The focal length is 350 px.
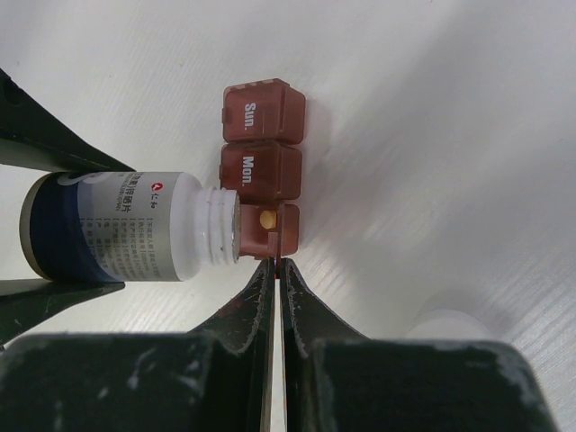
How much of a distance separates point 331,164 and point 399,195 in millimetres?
37

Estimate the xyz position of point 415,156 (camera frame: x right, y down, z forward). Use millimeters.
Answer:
(58, -29, 161)

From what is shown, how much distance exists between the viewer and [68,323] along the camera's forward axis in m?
0.28

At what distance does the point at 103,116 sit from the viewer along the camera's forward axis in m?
0.26

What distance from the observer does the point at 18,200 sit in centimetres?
30.8

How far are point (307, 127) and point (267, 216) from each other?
53 millimetres

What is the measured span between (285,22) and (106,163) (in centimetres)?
11.7

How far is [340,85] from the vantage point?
0.18m

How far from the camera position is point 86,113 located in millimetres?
263

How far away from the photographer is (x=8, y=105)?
113 millimetres

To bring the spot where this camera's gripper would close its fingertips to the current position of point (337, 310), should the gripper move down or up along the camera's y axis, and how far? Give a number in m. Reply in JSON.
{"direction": "down", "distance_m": 0.027}

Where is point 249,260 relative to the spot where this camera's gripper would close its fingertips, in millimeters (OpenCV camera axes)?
(-18, 4, 54)

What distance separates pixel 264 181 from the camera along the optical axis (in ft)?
0.56

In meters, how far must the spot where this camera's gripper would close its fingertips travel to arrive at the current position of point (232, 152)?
0.07

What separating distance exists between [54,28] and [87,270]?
241 mm

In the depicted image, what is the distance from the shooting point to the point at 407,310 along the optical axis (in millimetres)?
165

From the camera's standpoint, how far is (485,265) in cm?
15.0

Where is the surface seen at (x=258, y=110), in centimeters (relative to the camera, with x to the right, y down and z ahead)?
(-1.4, -5.3, 17.0)

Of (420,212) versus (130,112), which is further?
(130,112)

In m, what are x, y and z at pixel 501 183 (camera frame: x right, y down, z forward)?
(0.090, -0.015, 0.146)

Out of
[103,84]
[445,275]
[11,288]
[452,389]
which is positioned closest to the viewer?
[452,389]

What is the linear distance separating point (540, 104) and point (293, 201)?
0.379 ft

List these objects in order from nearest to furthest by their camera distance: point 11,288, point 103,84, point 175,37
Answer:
point 11,288
point 175,37
point 103,84

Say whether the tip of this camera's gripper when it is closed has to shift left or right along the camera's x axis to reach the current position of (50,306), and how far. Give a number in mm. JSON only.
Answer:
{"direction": "left", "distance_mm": 88}

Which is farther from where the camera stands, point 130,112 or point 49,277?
point 130,112

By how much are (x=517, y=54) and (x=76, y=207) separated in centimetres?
18.8

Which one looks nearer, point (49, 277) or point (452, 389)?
point (452, 389)
